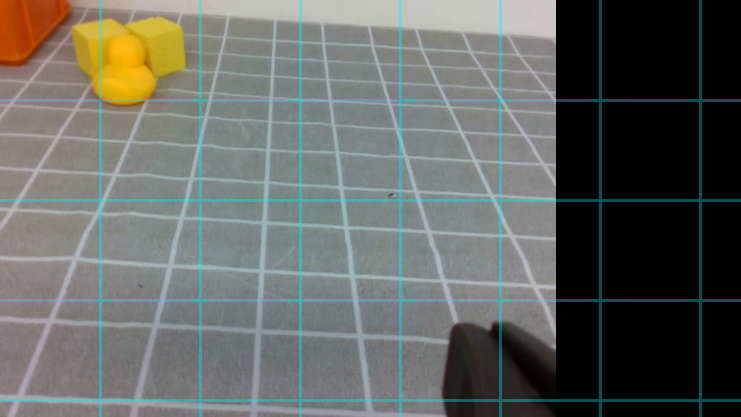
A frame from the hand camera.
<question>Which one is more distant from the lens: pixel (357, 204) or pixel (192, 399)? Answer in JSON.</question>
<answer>{"estimate": "pixel (357, 204)"}</answer>
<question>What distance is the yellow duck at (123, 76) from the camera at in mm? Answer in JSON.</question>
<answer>{"estimate_mm": 415}</answer>
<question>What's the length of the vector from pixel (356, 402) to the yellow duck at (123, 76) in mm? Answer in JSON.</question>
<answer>{"estimate_mm": 306}</answer>
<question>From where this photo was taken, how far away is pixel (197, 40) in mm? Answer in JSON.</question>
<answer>{"estimate_mm": 529}</answer>
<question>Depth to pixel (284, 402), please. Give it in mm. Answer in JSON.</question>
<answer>{"estimate_mm": 235}</answer>
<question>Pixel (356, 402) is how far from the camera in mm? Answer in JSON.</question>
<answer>{"estimate_mm": 238}</answer>
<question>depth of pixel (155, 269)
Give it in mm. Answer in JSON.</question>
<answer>{"estimate_mm": 291}</answer>
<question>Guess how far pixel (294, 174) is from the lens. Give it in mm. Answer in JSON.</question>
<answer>{"estimate_mm": 369}</answer>
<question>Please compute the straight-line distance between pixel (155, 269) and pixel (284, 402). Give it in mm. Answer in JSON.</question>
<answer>{"estimate_mm": 104}</answer>
